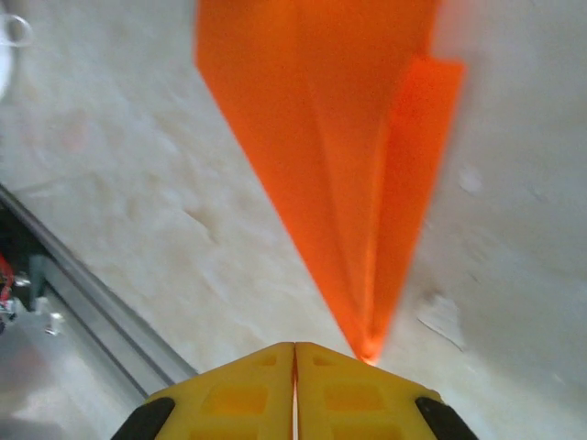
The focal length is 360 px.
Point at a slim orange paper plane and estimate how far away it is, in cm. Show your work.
Location: (337, 103)
Endpoints: (267, 192), (460, 86)
Apparent size = sqrt((460 - 267)**2 + (192 - 86)**2) = 220 px
Real size ~ 7.7 cm
Distance from the camera = focal length * real size / apparent size = 360 * 7.7 / 220 = 12.6 cm
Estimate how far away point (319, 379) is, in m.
0.070
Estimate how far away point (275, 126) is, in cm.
13.7
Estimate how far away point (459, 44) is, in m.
0.097
